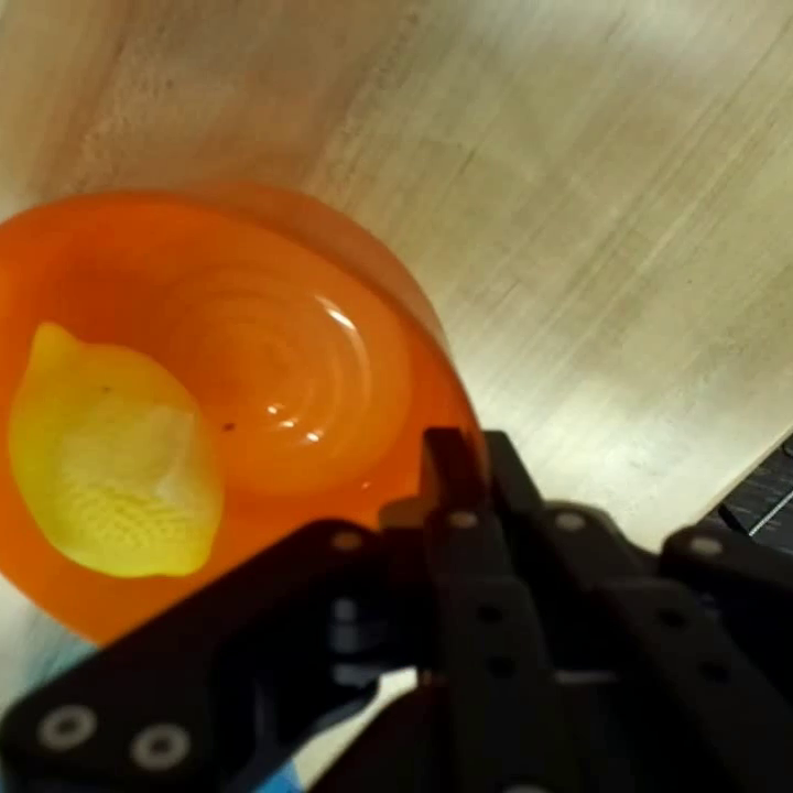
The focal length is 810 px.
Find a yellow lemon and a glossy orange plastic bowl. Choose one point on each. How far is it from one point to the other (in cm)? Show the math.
Yellow lemon: at (118, 480), depth ≈ 19.5 cm
Glossy orange plastic bowl: at (220, 290), depth ≈ 20.9 cm
Gap in the image plane ≈ 5.3 cm
Depth gap = 20.9 − 19.5 = 1.4 cm
Total distance = √(gap in the image plane² + depth gap²) = √(5.3² + 1.4²) = 5.5 cm
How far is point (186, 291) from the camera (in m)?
0.21
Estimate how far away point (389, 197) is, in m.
0.22
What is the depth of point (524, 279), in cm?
23.2
